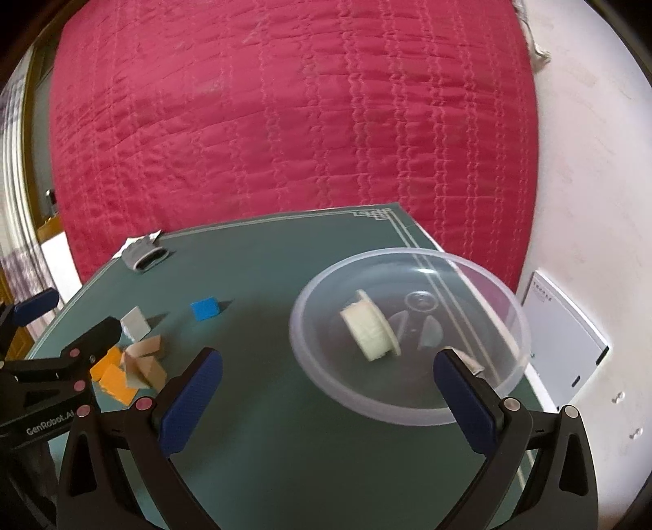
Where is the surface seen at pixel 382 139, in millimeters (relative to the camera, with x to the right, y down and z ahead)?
(130, -318, 515)

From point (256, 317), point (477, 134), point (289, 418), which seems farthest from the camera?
point (477, 134)

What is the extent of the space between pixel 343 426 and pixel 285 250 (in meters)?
0.30

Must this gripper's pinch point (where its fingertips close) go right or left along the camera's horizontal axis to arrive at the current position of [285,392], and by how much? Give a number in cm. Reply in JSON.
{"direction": "left", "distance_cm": 3.5}

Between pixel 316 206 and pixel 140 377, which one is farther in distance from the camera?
pixel 316 206

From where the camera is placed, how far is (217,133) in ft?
1.61

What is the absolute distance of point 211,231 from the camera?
1.781 feet

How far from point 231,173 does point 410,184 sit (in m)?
0.44

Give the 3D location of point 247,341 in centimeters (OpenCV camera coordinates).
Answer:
(-8.2, 6.7, 24.5)

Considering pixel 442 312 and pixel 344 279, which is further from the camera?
pixel 344 279

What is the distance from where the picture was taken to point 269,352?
230mm

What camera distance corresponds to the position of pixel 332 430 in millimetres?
159

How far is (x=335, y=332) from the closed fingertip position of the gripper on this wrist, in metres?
0.12

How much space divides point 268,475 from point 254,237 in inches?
16.66

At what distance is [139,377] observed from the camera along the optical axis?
0.586 ft

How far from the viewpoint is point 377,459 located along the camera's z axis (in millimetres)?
135

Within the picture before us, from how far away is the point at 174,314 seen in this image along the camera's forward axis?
0.957ft

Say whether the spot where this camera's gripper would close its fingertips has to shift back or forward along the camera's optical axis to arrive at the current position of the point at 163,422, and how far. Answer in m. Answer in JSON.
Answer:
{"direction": "back", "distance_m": 0.075}

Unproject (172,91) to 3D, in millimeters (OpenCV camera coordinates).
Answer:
(-392, -468, 413)

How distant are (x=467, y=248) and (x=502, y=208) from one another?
0.17 meters

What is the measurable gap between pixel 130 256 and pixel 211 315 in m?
0.37

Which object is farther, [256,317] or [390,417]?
[256,317]

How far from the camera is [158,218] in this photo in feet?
1.90

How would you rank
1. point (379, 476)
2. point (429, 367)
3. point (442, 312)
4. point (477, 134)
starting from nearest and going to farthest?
1. point (379, 476)
2. point (429, 367)
3. point (442, 312)
4. point (477, 134)

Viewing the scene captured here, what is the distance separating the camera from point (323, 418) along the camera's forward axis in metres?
0.17

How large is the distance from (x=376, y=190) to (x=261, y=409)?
0.54 metres

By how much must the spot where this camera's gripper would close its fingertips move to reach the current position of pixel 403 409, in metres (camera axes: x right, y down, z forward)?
(0.045, 0.045, 0.003)
